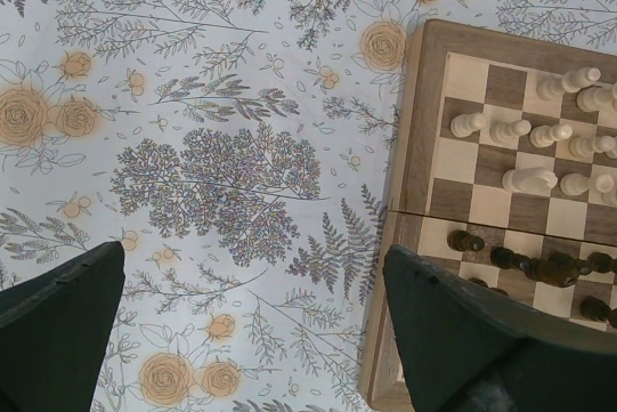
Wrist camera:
[request] Measured horizontally, which side edge of the photo is a shorter distance from the dark pawn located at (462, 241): right or left?
(A) left
(B) right
[reply] B
[request] Which half of the photo could you skip when looking for the dark pawn, left or right?
(A) left
(B) right
[reply] A
